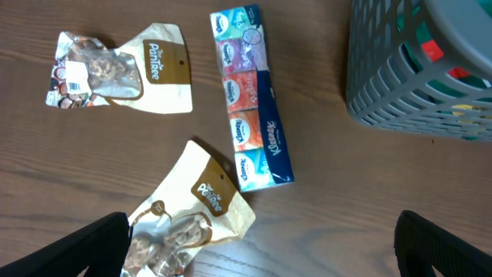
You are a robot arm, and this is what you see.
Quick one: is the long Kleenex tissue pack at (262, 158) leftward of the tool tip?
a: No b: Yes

a

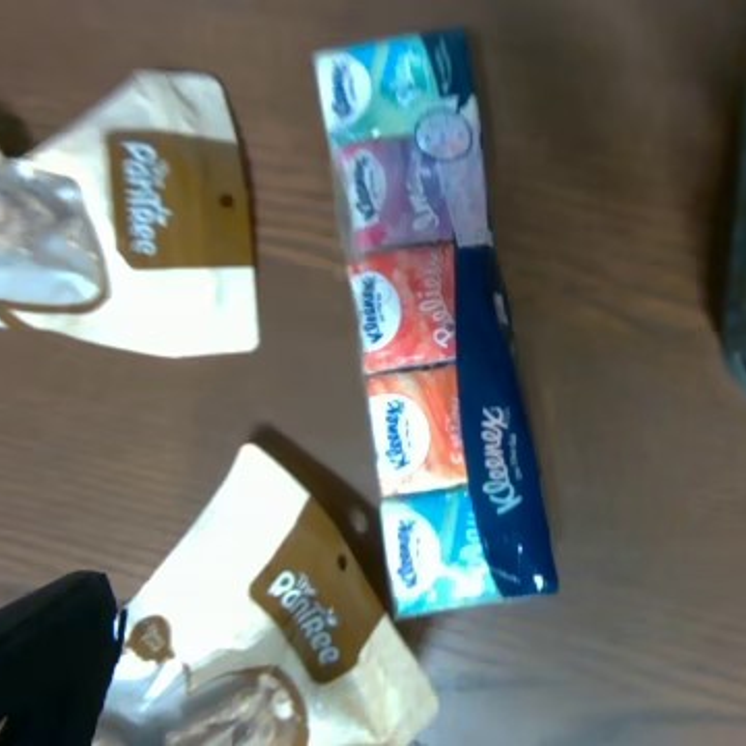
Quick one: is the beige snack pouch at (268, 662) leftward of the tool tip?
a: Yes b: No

a

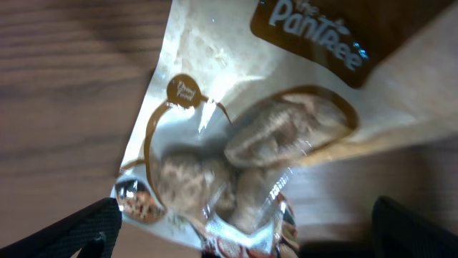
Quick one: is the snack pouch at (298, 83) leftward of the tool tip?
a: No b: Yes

a

